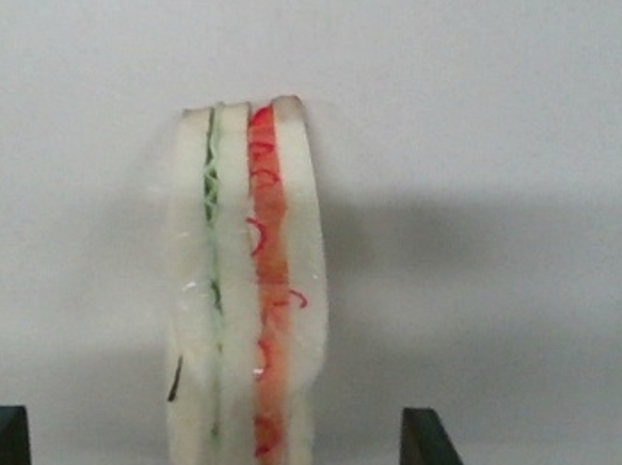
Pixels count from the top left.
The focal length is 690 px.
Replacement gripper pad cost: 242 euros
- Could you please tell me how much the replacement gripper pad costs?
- The replacement gripper pad costs 242 euros.
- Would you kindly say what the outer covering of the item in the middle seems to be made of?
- It seems to be a clear, shiny plastic-like film.
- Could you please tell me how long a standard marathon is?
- About 42.2 kilometres.
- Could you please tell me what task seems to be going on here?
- The gripper seems to be lining up to pick up the layered item between its fingers.
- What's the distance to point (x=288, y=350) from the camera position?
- Approximately 203 mm.
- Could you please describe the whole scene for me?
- A sandwich-shaped item with pale bread-like layers and green and red-orange fillings is in view against a plain, light grey surface. Two dark gripper tips show at the lower left and lower right, and soft shadows fall across the background.
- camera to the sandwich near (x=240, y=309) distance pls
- Approximately 204 mm.
